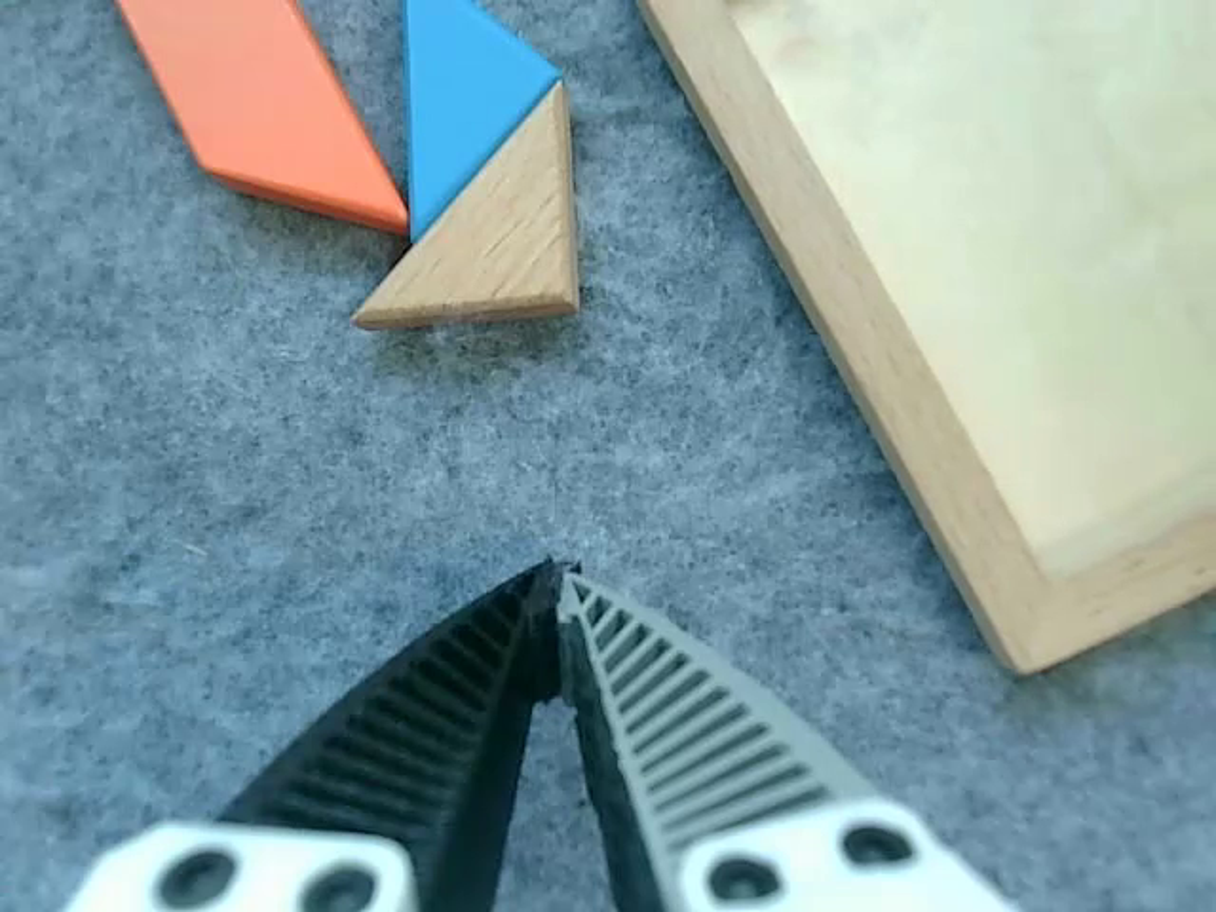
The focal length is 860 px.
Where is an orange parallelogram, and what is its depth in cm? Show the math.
Pixel: (255, 95)
Edges: (195, 152), (335, 76)
Size in the image = sqrt((335 - 195)^2 + (152 - 76)^2) = 159 px
Actual size ≈ 2.5 cm
Depth = focal length * actual size / size in the image = 860 * 2.5 / 159 = 13.5 cm
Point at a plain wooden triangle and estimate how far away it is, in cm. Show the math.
Pixel: (496, 257)
Edges: (455, 201), (576, 308)
Size in the image = sqrt((576 - 455)^2 + (308 - 201)^2) = 162 px
Actual size ≈ 2.4 cm
Depth = focal length * actual size / size in the image = 860 * 2.4 / 162 = 12.7 cm
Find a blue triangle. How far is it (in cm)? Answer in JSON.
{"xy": [475, 80], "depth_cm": 13.0}
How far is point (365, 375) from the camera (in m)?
0.138
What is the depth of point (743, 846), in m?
0.071
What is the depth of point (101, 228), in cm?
14.4
